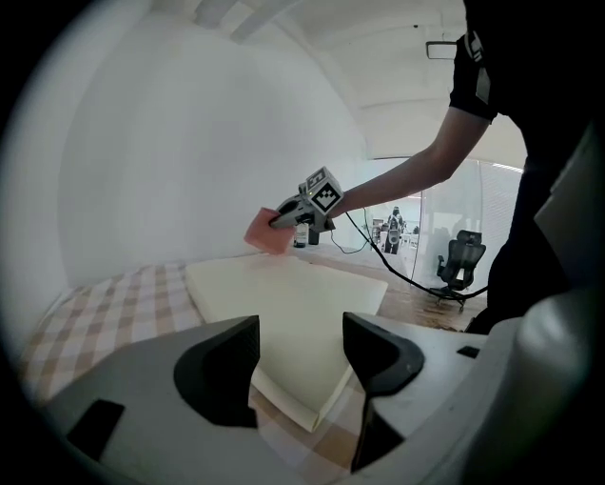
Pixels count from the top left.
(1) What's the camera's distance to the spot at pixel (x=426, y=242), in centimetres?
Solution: approximately 210.1 cm
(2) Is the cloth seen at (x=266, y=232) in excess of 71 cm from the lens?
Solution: no
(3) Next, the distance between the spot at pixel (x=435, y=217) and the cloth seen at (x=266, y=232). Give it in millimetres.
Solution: approximately 2968 mm
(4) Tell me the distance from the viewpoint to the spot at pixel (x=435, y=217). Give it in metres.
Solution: approximately 1.990 m
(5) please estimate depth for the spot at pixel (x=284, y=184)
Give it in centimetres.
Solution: approximately 78.3 cm
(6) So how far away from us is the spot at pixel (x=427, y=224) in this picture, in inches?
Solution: approximately 81.7 in
